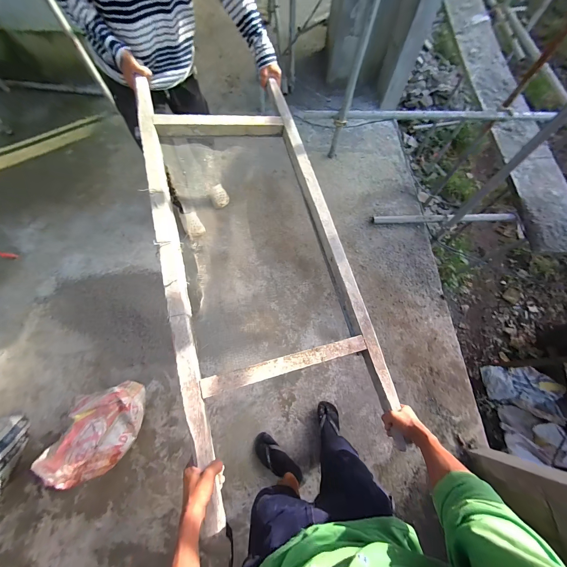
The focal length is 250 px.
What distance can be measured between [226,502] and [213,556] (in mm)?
200

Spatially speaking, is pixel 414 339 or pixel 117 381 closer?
pixel 117 381

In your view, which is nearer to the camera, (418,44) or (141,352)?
(141,352)

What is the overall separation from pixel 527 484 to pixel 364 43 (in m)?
2.11

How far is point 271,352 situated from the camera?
1370 mm

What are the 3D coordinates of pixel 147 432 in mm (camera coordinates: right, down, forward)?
(-656, 718, 1184)

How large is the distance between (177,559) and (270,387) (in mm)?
910

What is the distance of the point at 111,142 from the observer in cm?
194.0

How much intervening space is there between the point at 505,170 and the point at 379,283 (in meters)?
0.85

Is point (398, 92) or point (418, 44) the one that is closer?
point (418, 44)

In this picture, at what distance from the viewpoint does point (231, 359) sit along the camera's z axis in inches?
53.31

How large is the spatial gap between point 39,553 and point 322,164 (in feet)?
8.53

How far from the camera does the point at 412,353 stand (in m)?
1.40

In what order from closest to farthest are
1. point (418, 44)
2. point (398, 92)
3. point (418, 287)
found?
1. point (418, 287)
2. point (418, 44)
3. point (398, 92)

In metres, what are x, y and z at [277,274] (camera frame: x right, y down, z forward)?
(-0.037, -0.057, 1.545)

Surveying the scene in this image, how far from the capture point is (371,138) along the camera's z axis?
2045mm

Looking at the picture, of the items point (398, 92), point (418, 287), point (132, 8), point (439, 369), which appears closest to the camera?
point (132, 8)

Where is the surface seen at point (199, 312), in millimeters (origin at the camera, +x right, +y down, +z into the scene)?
(-230, 78, 671)

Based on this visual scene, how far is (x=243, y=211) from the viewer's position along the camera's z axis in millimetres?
1716

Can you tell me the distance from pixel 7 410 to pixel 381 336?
196.5cm

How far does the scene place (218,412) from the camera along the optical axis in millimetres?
1255

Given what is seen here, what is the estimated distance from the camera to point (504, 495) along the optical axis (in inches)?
39.80

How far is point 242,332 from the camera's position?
140.8 cm
